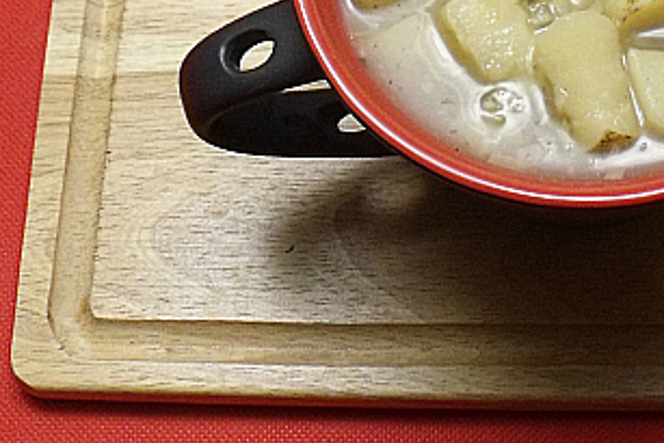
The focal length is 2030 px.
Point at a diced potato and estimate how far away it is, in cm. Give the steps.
Pixel: (587, 81)
Endpoints: (565, 16), (613, 148)
Size in the image = sqrt((613 - 565)^2 + (148 - 16)^2) = 140 px
Real size: about 3.4 cm
Depth = focal length * real size / size in the image = 2030 * 3.4 / 140 = 49.3 cm
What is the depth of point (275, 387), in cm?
54.8
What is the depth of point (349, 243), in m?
0.56
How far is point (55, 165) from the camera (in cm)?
56.2
